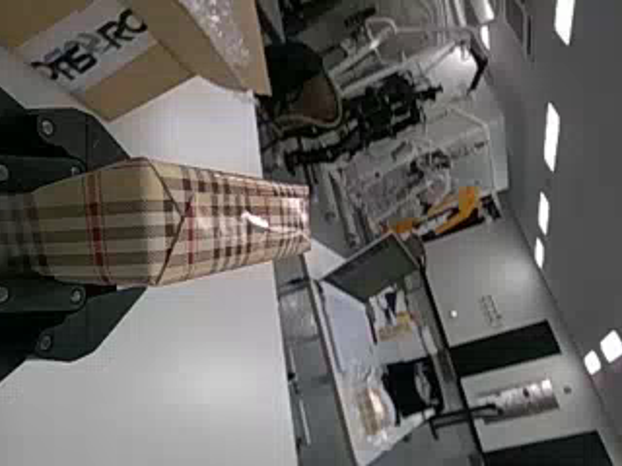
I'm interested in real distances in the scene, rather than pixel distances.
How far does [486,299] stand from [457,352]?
4.582 feet

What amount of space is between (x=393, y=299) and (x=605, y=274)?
4.959 meters

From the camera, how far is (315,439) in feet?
7.774

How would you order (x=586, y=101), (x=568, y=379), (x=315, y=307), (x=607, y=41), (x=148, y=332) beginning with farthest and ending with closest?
(x=568, y=379), (x=586, y=101), (x=607, y=41), (x=315, y=307), (x=148, y=332)

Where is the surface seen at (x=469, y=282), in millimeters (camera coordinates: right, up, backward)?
(3782, -1184, -10013)

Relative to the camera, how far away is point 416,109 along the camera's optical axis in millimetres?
3238

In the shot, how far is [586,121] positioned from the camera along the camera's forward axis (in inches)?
166.75

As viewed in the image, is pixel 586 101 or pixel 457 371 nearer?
pixel 586 101

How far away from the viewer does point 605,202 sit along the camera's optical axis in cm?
454.4

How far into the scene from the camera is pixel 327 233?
4.071 metres

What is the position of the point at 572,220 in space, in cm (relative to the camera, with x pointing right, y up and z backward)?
(364.8, 17.7, -579.8)

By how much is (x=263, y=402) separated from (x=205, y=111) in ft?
1.328

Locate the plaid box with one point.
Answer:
(230,220)

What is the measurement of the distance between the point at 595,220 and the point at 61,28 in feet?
19.521

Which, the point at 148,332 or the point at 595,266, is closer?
the point at 148,332

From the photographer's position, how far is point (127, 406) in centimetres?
30.5

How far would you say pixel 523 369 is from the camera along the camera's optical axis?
29.306 feet

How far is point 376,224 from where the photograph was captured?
5981 mm
